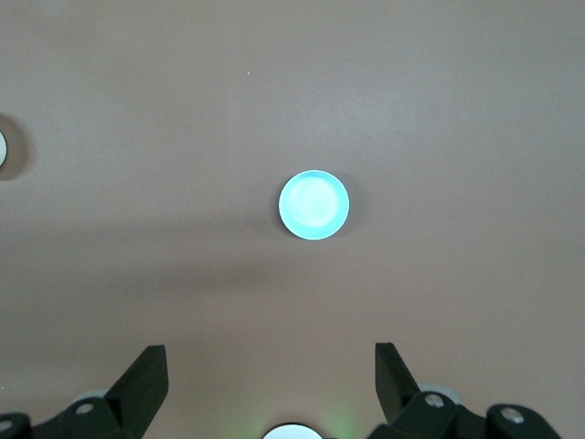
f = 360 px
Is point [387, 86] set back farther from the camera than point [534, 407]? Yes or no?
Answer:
No
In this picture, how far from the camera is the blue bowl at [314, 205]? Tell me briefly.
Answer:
63.3cm from the camera.
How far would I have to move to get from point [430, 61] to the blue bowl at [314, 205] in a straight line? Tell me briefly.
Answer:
Around 31.2cm, point to point.
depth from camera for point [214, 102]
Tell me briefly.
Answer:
That's 61.3cm.
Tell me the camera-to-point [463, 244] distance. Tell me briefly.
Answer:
Its depth is about 65.5cm.
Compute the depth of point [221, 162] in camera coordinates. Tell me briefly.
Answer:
It's 63.3cm away.
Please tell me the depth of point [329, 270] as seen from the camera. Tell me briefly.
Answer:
It's roughly 66.9cm from the lens.
